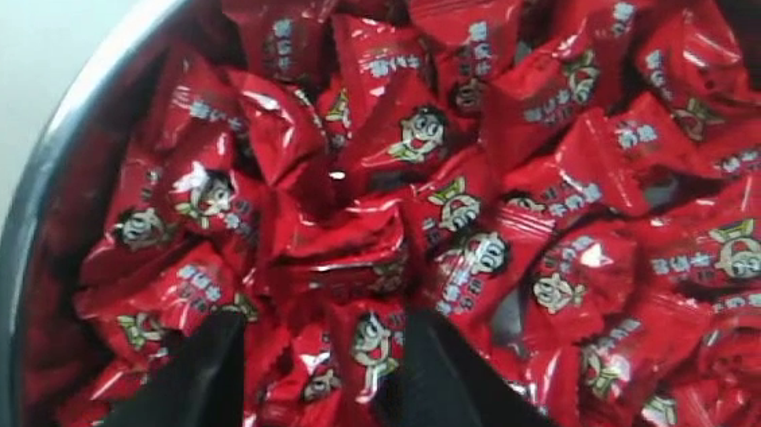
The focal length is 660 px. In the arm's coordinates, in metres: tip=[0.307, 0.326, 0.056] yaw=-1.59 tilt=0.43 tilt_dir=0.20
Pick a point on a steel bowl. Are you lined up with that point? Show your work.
Steel bowl: pixel (38, 354)
Going straight down, the gripper lands at: (337, 325)
Offset right in the picture ≈ -0.076 m
Offset up in the picture ≈ -0.010 m
Picture right, in the arm's axes = (cos(yaw), sin(yaw)) = (cos(-1.59), sin(-1.59)) = (-0.019, -1.000)
Picture up, in the arm's axes = (-sin(yaw), cos(yaw)) = (1.000, -0.019)
Move = offset right × picture right + offset up × picture up = -0.076 × (-0.019, -1.000) + (-0.010) × (1.000, -0.019) = (-0.009, 0.076) m
Goal = tip + move = (0.307, 0.326) + (-0.009, 0.076) = (0.298, 0.402) m
Length of the move = √((-0.009)² + 0.076²) = 0.077 m
Lined up (within 0.02 m)? 0.077 ≥ 0.02, so no
